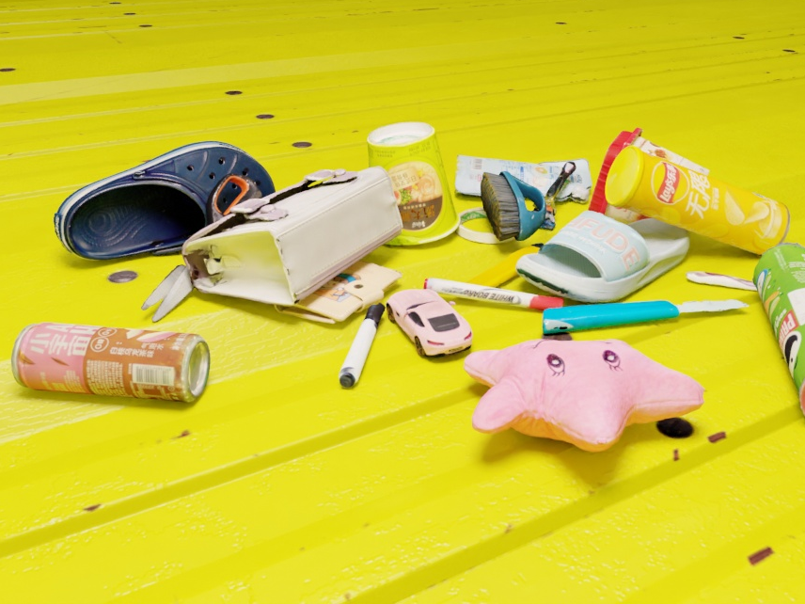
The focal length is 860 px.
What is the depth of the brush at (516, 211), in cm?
104.2
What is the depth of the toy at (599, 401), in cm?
69.7
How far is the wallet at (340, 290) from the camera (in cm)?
89.5
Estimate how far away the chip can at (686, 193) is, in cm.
100.0
